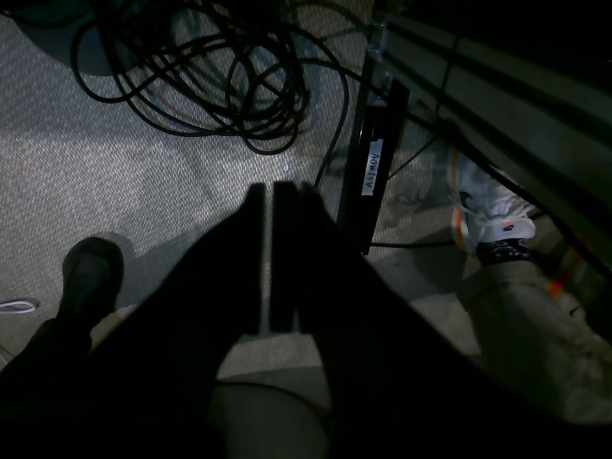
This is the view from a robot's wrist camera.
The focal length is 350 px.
<question>what is distance of pixel column 194, row 163 to the camera</question>
<answer>About 675 mm.</answer>
<question>Of pixel column 73, row 243 and pixel column 338, row 104, which is a longer way from the camera?</question>
<answer>Pixel column 73, row 243.</answer>
<question>How far is it from pixel column 9, row 69 over to the black box labelled ASIMOV seen at column 373, row 173?</question>
<answer>About 666 mm.</answer>
